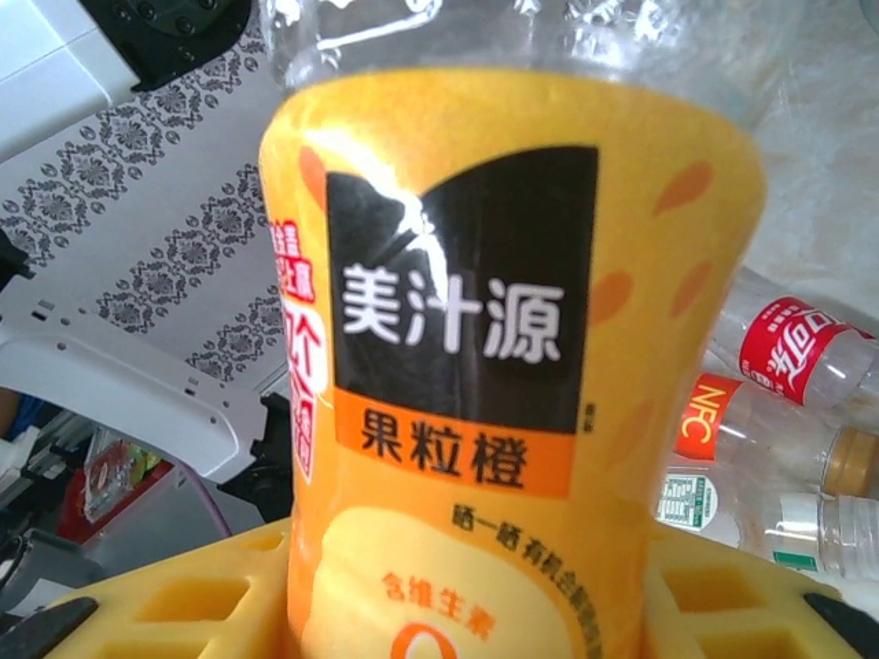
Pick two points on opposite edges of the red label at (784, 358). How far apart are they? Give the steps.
Actual span ≈ 5.5 cm
Opposite edges: (767, 387), (814, 308)
Apparent span = √((814 - 767)² + (387 - 308)²) = 92 px
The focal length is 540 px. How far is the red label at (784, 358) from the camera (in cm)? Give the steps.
Distance = focal length · actual span / apparent span = 540 · 5.5 / 92 = 32.3 cm
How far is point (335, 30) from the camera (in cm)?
5.8
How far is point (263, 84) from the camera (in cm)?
59.4
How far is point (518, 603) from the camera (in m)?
0.054
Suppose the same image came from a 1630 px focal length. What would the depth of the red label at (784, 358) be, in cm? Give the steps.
Distance = focal length · actual span / apparent span = 1630 · 5.5 / 92 = 97.4 cm
